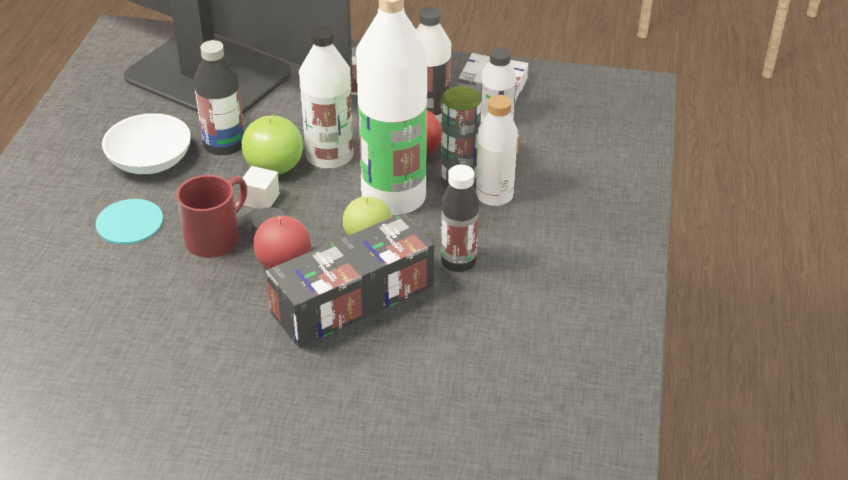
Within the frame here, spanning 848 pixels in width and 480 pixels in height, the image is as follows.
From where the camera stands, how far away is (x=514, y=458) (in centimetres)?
133.0

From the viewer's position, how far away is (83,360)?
1.434 meters

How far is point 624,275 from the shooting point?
5.078 ft

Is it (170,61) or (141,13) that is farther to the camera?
(141,13)

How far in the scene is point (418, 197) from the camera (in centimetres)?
163.3

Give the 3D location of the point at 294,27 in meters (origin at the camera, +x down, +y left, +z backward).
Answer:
(-0.299, 0.182, -1.703)

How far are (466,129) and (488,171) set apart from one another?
0.208 ft

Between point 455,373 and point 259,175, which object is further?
point 259,175

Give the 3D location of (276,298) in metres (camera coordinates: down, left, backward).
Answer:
(0.070, 0.177, -1.451)

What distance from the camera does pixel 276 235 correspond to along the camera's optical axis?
1.506m

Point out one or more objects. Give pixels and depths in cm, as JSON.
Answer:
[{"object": "bowl", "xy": [146, 143], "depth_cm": 174.1}, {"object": "bottle", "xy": [498, 79], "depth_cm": 172.3}]

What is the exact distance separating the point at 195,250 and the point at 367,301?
252 millimetres

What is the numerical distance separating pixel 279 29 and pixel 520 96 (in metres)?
0.380

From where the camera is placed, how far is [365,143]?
1.575 metres

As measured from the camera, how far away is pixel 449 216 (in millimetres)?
1494

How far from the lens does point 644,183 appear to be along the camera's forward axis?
168.6cm

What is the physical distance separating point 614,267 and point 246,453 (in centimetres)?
53.4

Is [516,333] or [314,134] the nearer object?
[516,333]
